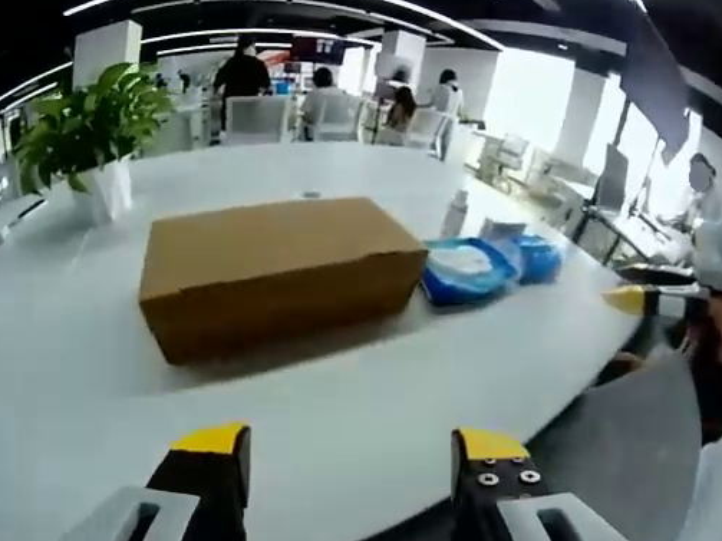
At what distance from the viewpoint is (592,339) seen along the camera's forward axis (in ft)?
1.294

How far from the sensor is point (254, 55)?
221.2cm

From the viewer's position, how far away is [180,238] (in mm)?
286

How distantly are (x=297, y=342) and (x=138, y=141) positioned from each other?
21.54 inches

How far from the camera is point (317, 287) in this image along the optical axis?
0.293 metres

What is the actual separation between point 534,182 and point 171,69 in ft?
22.687

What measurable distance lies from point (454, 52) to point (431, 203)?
20.064 feet

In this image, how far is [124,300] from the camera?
1.023 ft

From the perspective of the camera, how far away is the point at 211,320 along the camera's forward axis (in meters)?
0.255

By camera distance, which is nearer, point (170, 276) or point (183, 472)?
point (183, 472)

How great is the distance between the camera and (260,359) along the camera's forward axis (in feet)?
0.948

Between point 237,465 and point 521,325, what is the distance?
1.404 feet

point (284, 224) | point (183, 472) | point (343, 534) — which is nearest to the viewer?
point (183, 472)

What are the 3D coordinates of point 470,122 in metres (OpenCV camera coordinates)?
(1.701, -2.309, 4.094)

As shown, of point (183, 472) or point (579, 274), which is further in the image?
point (579, 274)

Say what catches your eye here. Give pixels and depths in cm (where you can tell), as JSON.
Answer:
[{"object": "shoe box", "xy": [279, 271], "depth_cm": 26.3}, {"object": "white bench", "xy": [35, 372]}]

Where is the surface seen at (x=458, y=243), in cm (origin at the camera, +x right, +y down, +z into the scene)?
(16.3, -4.6, 48.7)

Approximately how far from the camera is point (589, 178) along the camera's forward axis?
338.7 centimetres
